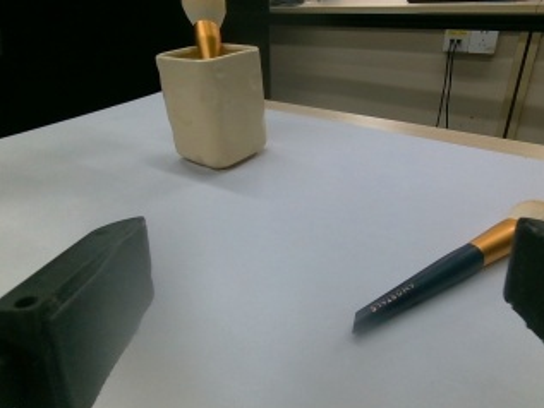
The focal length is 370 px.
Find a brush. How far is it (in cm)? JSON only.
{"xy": [462, 263], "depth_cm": 22.3}
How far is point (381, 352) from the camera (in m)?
0.19
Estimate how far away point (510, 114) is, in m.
1.32
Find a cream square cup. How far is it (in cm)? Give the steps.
Location: (213, 91)
Edge pixels: (208, 59), (219, 166)
Size in pixels = sqrt((219 - 208)^2 + (166 - 59)^2) = 108 px
Actual size ≈ 10.1 cm
Depth = focal length * actual size / size in pixels = 370 * 10.1 / 108 = 34.6 cm
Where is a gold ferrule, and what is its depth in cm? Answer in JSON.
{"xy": [493, 242], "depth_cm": 23.7}
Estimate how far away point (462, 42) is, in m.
1.28
